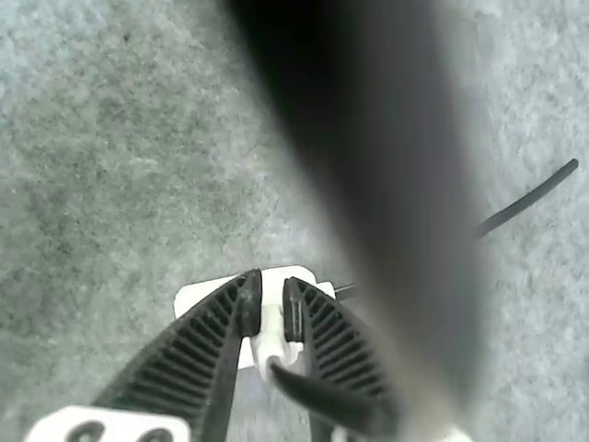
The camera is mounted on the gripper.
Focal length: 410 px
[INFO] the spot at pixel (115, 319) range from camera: 0.15 m
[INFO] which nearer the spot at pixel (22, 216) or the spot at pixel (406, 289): the spot at pixel (22, 216)
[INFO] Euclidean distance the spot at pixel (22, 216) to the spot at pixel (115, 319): 0.05 m
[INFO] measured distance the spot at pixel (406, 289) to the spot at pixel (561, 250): 0.08 m
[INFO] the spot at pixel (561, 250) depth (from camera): 0.19 m
